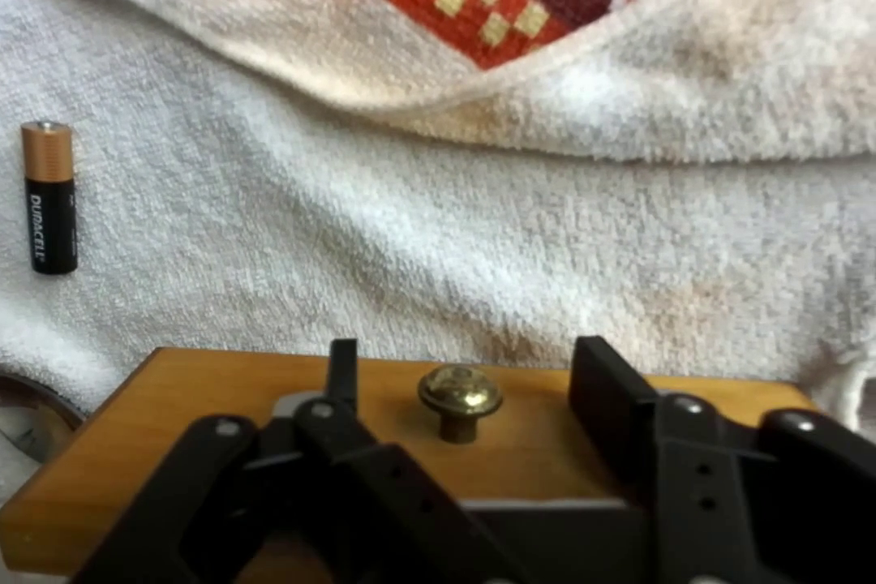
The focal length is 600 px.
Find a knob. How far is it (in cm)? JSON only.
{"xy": [460, 392], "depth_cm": 15.3}
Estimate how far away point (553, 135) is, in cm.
16.0
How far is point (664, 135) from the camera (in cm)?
15.5
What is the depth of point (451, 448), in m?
0.154
